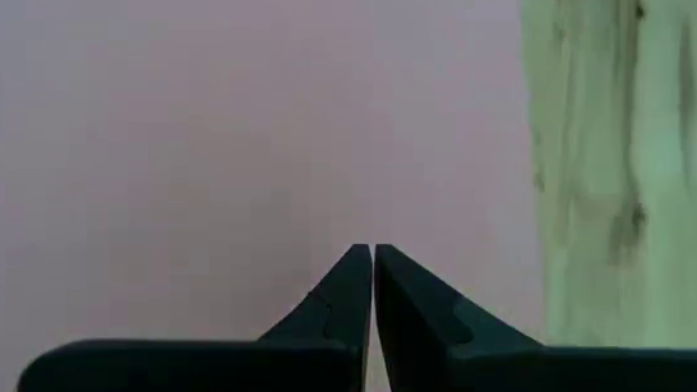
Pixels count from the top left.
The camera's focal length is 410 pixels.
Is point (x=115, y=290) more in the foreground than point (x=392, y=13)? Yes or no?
yes

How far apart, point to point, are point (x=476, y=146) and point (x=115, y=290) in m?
Somewhere around 0.117 m.

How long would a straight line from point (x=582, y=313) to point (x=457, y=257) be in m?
~0.051 m

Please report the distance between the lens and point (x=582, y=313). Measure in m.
0.142 m or so.

